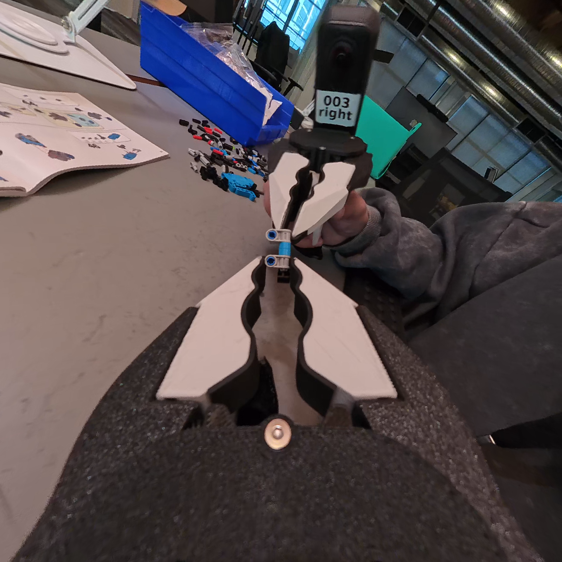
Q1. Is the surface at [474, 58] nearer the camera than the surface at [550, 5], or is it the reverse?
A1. surface at [550, 5]

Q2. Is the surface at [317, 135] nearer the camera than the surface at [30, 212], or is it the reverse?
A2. surface at [30, 212]

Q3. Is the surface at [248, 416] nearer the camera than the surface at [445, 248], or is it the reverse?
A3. surface at [248, 416]

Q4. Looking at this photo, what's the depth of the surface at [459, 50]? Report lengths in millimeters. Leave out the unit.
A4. 4261

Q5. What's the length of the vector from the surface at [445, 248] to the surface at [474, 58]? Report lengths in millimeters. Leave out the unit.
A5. 6146

